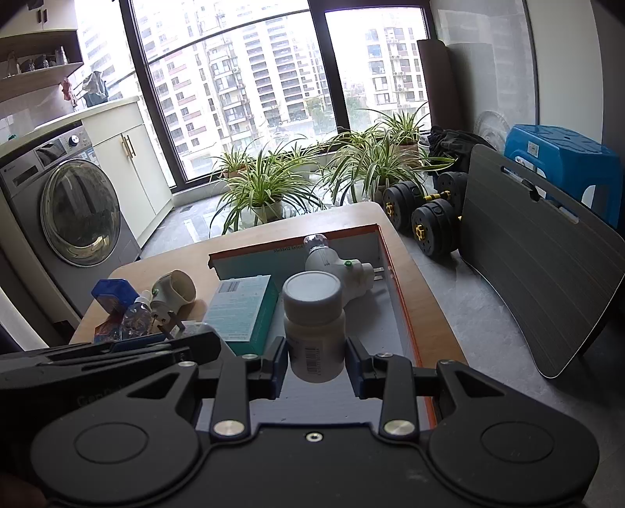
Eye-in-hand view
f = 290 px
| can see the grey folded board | Yes |
